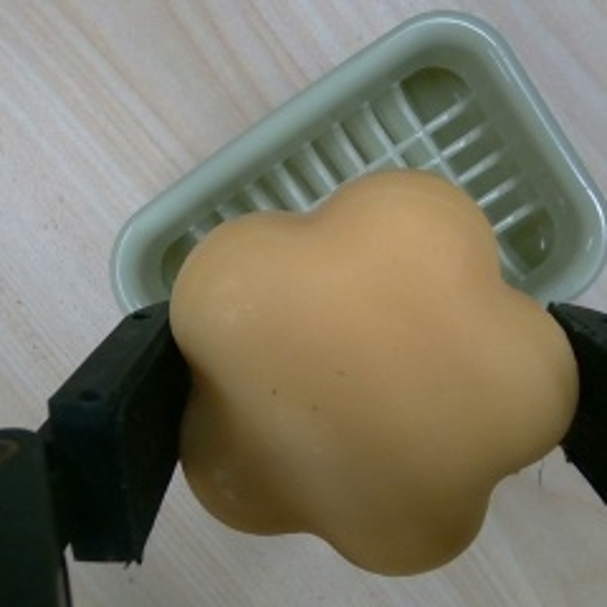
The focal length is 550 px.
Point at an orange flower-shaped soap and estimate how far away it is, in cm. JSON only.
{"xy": [388, 385], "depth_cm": 6.8}
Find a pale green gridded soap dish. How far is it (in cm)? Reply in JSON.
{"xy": [428, 104], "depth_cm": 15.8}
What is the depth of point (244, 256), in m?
0.071
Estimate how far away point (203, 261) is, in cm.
7.3
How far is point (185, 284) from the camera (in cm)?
7.4
